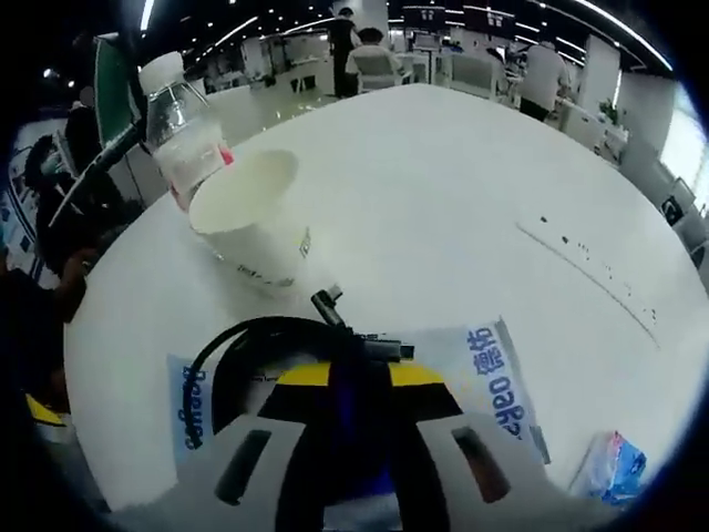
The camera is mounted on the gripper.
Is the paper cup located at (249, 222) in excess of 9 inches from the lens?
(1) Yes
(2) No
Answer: (2)
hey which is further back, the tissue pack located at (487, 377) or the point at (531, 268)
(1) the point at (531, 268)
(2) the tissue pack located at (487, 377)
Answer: (1)
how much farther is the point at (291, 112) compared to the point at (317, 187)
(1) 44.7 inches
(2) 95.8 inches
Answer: (2)
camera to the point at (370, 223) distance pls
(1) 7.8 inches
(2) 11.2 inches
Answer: (1)
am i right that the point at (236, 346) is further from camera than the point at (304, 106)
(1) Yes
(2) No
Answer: (2)
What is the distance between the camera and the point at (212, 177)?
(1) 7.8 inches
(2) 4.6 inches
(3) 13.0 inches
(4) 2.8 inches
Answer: (2)
